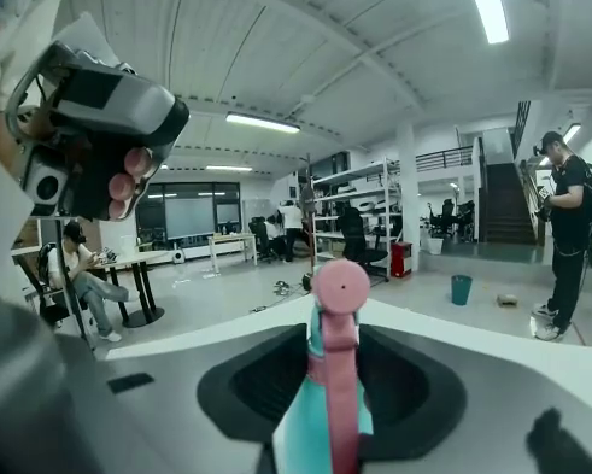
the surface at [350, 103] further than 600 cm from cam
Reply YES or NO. NO
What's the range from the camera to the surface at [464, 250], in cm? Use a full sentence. The camera is separated from the surface at [464, 250] by 252.6 cm.
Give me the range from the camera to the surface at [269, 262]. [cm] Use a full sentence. The surface at [269, 262] appears at a camera distance of 490.8 cm.
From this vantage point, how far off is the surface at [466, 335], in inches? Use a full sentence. The distance from the camera to the surface at [466, 335] is 8.9 in.
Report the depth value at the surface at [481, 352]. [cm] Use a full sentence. The camera sees the surface at [481, 352] at a depth of 17.6 cm.
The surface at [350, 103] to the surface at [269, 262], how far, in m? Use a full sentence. Measured in 3D, the distance from the surface at [350, 103] to the surface at [269, 262] is 4.065 m.
